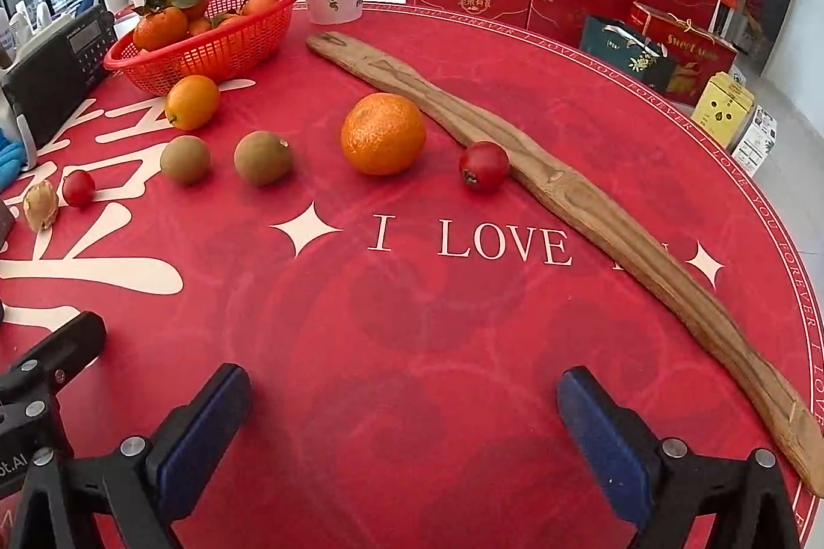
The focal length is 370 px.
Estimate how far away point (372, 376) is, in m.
0.113
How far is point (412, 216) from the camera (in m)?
0.151
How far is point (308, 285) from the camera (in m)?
0.132
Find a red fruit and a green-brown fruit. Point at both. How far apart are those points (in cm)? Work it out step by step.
Red fruit: pixel (484, 163), depth ≈ 14.6 cm
Green-brown fruit: pixel (264, 158), depth ≈ 14.6 cm
Difference in the image plane ≈ 9.2 cm
Depth difference = 14.6 - 14.6 = 0.0 cm
Straight-line distance = √(difference in the image plane² + depth difference²) = √(9.2² + 0.0²) = 9.2 cm
